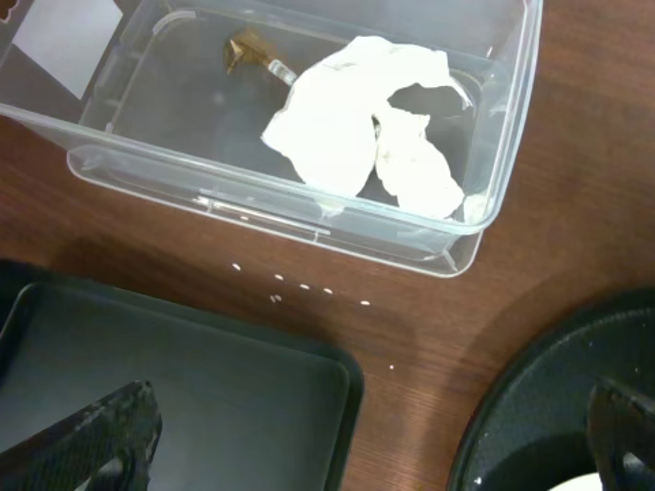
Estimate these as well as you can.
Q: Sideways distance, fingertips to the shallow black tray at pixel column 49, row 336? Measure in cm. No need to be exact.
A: 23 centimetres left
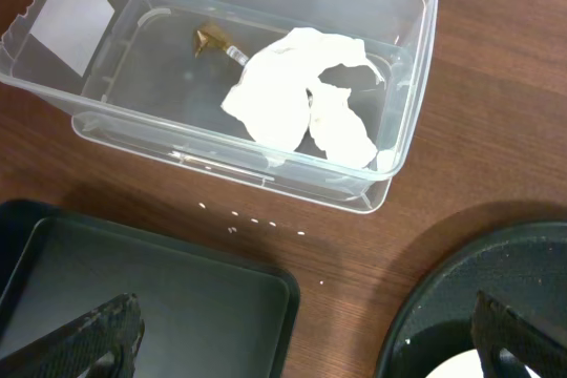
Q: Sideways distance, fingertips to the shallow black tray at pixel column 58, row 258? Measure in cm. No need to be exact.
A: 24 centimetres left
